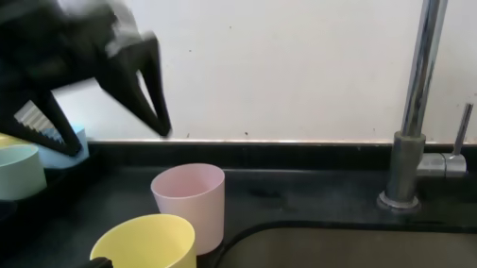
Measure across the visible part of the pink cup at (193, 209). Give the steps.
Actual size ≈ 6.7 cm
Endpoints: (160, 209), (224, 209)
Size in the image = 224 − 160 = 64 px
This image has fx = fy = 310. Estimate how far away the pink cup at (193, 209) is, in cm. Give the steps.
Distance = focal length × actual size ÷ size in the image = 310 × 6.7 ÷ 64 = 32.5 cm
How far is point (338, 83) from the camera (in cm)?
48.8
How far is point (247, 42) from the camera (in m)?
0.47
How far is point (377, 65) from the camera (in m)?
0.47
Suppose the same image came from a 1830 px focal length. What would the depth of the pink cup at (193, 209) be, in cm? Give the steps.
Distance = focal length × actual size ÷ size in the image = 1830 × 6.7 ÷ 64 = 191.6 cm
